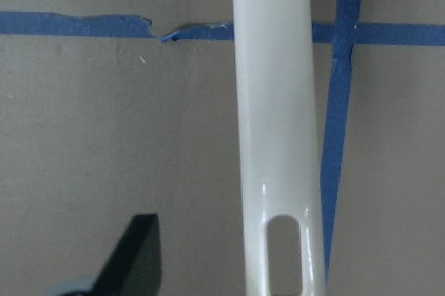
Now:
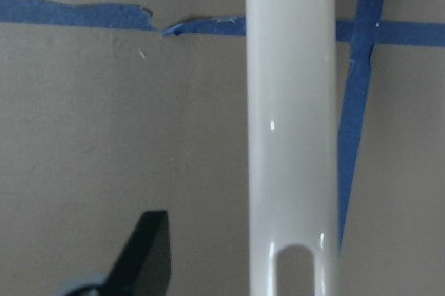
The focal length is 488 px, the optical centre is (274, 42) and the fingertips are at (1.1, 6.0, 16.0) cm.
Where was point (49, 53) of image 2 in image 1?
[58, 61]
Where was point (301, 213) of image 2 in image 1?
[288, 188]
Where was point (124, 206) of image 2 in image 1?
[129, 204]
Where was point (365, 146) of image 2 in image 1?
[350, 139]
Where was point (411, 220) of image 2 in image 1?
[397, 209]
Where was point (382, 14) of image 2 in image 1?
[359, 17]
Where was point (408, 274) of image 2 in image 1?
[398, 262]
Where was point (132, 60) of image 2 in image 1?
[133, 66]
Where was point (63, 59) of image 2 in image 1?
[71, 67]
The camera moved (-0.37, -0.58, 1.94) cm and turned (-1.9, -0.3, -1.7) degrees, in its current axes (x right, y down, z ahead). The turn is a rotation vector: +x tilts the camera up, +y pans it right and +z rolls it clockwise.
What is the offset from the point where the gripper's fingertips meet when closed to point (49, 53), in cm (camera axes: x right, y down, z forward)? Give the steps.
Same point in image 1: (58, 61)
Lens distortion: small
Without the rotation = (58, 61) rotated by (1.9, 0.3, 1.7) degrees = (61, 38)
Disparity in y = 38 − 53 = -15 px
Pixels from centre = 38 − 42 = -4 px
Depth = (focal length × move down − pixels from centre × move ahead) ÷ disparity = (488 × (-0.58) − (-4) × 1.94) ÷ (-15) = (-283.04 − (-7.76)) ÷ (-15) = -275.28 ÷ (-15) = 18.4 cm
Right of the camera = (x − centre x) × depth ÷ focal length = (49 − 274) × 18.4 ÷ 488 = -8.5 cm
Down from the camera = (y − centre y) × depth ÷ focal length = (53 − 42) × 18.4 ÷ 488 = 0.4 cm
Offset = (right, down, depth) − fingertips = (-8.5, 0.4, 18.4) − (1.1, 6.0, 16.0) = (-9.6, -5.6, 2.4) cm
Would closing now pinch that exact spot? no
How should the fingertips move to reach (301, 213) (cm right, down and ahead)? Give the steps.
Same point in image 1: (288, 188)
Lens distortion: small
Without the rotation = (288, 188) rotated by (1.9, 0.3, 1.7) degrees = (286, 171)
Disparity in y = 171 − 213 = -42 px
Pixels from centre = 171 − 42 = 129 px
Depth = (focal length × move down − pixels from centre × move ahead) ÷ disparity = (488 × (-0.58) − 129 × 1.94) ÷ (-42) = (-283.04 − 250.26) ÷ (-42) = -533.3 ÷ (-42) = 12.7 cm
Right of the camera = (x − centre x) × depth ÷ focal length = (301 − 274) × 12.7 ÷ 488 = 0.7 cm
Down from the camera = (y − centre y) × depth ÷ focal length = (213 − 42) × 12.7 ÷ 488 = 4.5 cm
Offset = (right, down, depth) − fingertips = (0.7, 4.5, 12.7) − (1.1, 6.0, 16.0) = (-0.4, -1.5, -3.3) cm
Would closing now pinch that exact spot? no
